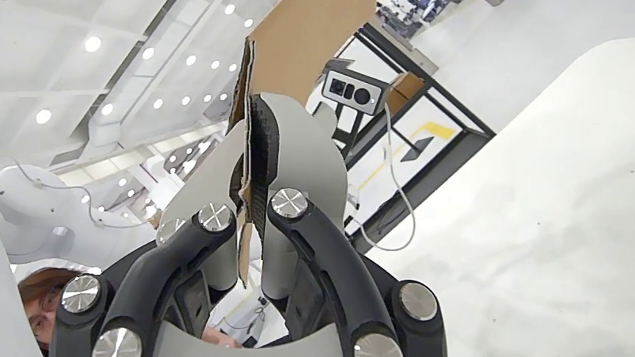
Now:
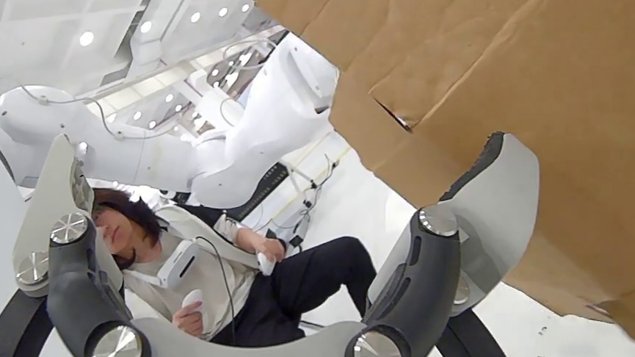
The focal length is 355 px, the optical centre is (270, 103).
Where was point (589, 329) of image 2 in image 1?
out of view
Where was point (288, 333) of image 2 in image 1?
out of view
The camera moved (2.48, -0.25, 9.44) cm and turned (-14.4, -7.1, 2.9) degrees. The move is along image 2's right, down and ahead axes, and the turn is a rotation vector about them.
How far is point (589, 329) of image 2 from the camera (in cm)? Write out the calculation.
Same point in image 1: out of view, so can't triangulate
Estimated depth ≈ 20.6 cm
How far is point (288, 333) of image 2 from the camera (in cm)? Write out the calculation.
Same point in image 1: out of view, so can't triangulate
Estimated depth ≈ 89.3 cm
